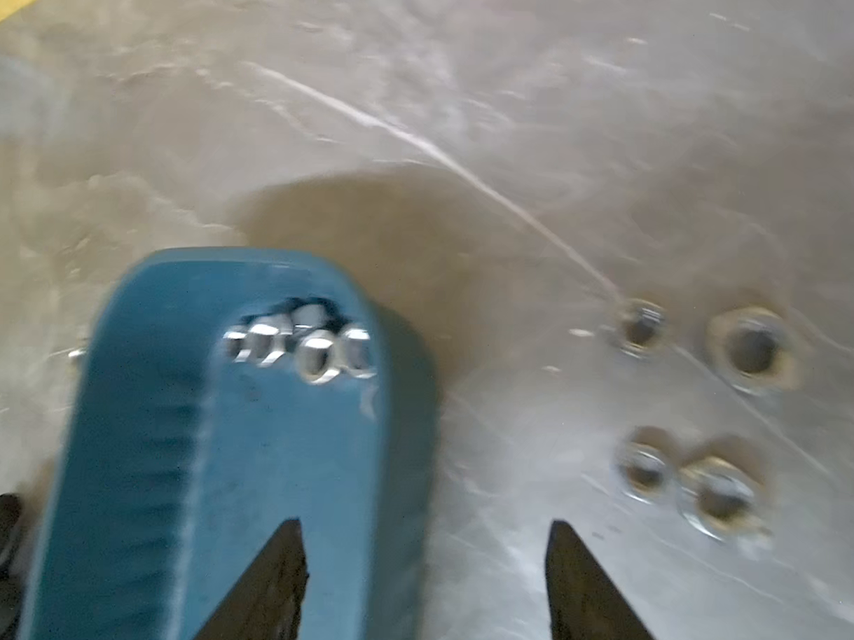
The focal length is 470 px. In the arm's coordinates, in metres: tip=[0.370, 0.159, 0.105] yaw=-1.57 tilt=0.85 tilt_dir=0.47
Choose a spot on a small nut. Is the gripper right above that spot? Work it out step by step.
Small nut: pixel (721, 494)
Going straight down, the gripper lands at: (532, 486)
Gap right in the picture ≈ 0.061 m
Gap up in the picture ≈ 0.002 m
Picture right, in the arm's axes = (cos(yaw), sin(yaw)) = (cos(-1.57), sin(-1.57)) = (0.001, -1.000)
Picture up, in the arm's axes = (-sin(yaw), cos(yaw)) = (1.000, 0.001)
Move = gap right * picture right + gap up * picture up = 0.061 * (0.001, -1.000) + 0.002 * (1.000, 0.001) = (0.002, -0.061) m
Goal = tip + move = (0.370, 0.159) + (0.002, -0.061) = (0.372, 0.098) m
Length of the move = sqrt(0.002^2 + (-0.061)^2) = 0.061 m
Lined up (within 0.02 m)? 0.061 >= 0.02, so no
